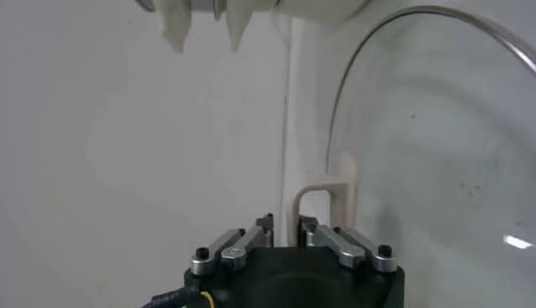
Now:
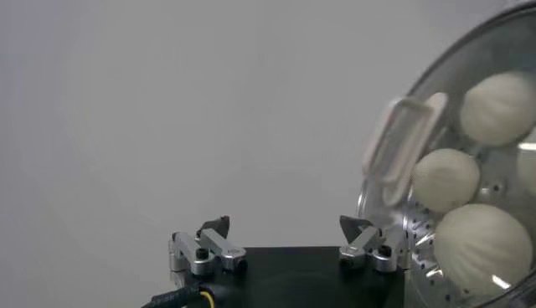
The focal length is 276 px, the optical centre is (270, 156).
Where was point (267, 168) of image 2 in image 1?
[110, 12]
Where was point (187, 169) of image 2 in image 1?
[20, 41]
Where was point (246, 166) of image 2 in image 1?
[86, 18]
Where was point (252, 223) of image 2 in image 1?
[121, 78]
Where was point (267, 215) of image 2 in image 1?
[133, 64]
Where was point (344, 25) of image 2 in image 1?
out of view
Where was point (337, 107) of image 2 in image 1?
out of view
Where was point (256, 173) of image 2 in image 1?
[101, 22]
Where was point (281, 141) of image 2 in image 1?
out of view
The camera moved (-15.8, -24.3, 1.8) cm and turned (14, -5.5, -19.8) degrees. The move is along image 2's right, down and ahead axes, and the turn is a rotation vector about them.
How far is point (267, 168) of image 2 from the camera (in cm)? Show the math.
In image 1: (110, 12)
Lens distortion: small
With the camera's turn undone = (110, 12) rotated by (-14, 5.5, 19.8) degrees = (196, 58)
Shift in y = 58 − 168 = -110 px
Pixels from centre = 58 − 156 = -98 px
Depth = (focal length × move down − pixels from centre × move ahead) ÷ shift = (276 × (-24.3) − (-98) × 1.8) ÷ (-110) = (-6706.8 − (-176.4)) ÷ (-110) = -6530.4 ÷ (-110) = 59.4 cm
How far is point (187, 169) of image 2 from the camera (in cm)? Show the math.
In image 1: (20, 41)
Lens distortion: small
With the camera's turn undone = (20, 41) rotated by (-14, 5.5, 19.8) degrees = (117, 58)
Shift in y = 58 − 169 = -111 px
Pixels from centre = 58 − 156 = -98 px
Depth = (focal length × move down − pixels from centre × move ahead) ÷ shift = (276 × (-24.3) − (-98) × 1.8) ÷ (-111) = (-6706.8 − (-176.4)) ÷ (-111) = -6530.4 ÷ (-111) = 58.8 cm
